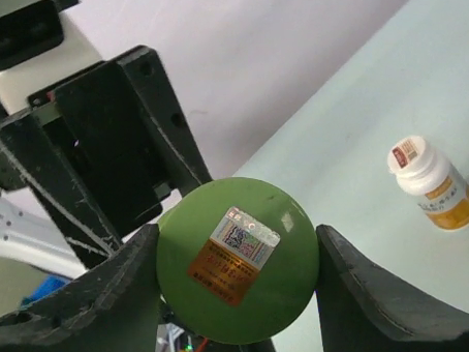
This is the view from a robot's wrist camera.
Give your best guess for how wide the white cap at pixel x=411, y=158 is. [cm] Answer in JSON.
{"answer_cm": 3.7}
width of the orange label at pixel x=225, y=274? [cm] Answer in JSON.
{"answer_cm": 1.6}
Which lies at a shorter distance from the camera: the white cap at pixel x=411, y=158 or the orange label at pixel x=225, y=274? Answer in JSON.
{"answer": "orange label"}
